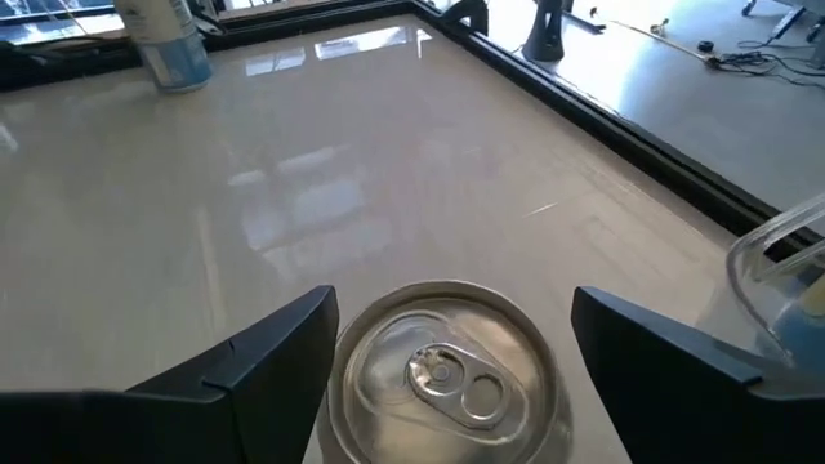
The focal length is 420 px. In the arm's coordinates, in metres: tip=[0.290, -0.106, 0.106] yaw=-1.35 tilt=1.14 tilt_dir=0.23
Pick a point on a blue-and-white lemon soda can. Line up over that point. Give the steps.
Blue-and-white lemon soda can: at (445, 374)
Going straight down, the gripper lands at: (449, 455)
Offset right in the picture ≈ 0.000 m
Offset up in the picture ≈ 0.039 m
Picture right, in the arm's axes = (cos(yaw), sin(yaw)) = (cos(-1.35), sin(-1.35)) = (0.219, -0.976)
Picture up, in the arm's axes = (-sin(yaw), cos(yaw)) = (0.976, 0.219)
Move = offset right × picture right + offset up × picture up = 0.000 × (0.219, -0.976) + 0.039 × (0.976, 0.219) = (0.038, 0.009) m
Goal = tip + move = (0.290, -0.106) + (0.038, 0.009) = (0.328, -0.097) m
Length of the move = √(0.038² + 0.009²) = 0.039 m
Lined up to begin with (within 0.02 m)? 0.039 ≥ 0.02, so no
